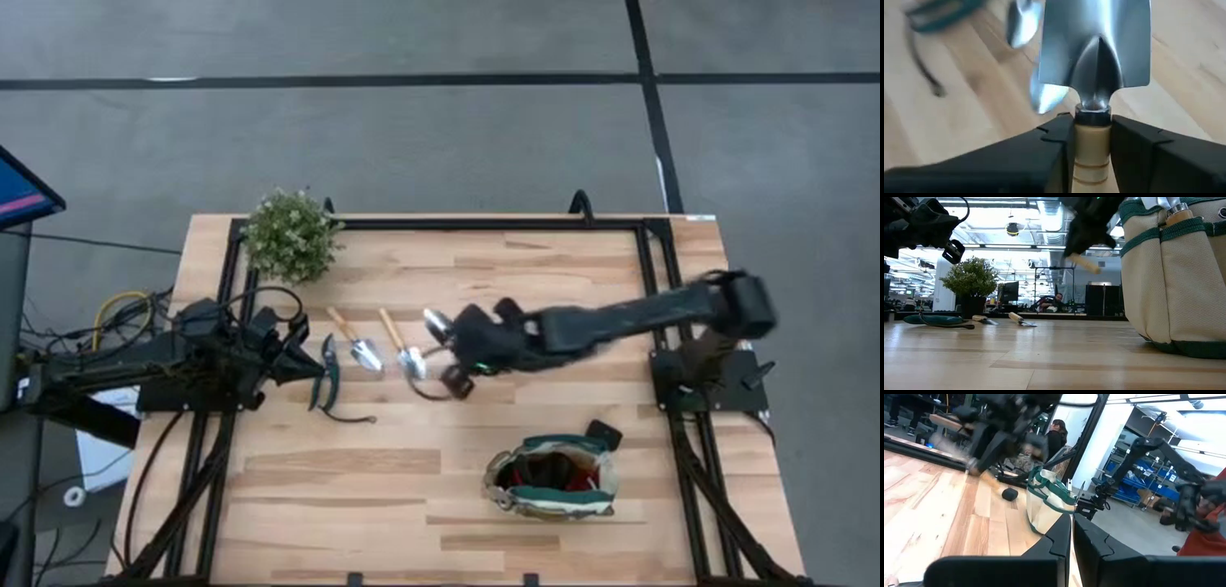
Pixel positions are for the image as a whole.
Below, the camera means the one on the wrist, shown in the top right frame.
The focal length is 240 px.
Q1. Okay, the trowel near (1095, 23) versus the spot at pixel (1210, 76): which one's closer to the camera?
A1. the trowel near (1095, 23)

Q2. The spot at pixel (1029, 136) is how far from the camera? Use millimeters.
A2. 71 millimeters

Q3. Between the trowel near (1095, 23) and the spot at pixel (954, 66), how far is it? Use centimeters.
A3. 25.2 centimeters

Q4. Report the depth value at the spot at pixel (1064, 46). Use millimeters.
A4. 102 millimeters

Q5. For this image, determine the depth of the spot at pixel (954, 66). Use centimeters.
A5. 30.7 centimeters

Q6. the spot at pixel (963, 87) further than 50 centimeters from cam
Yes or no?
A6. no

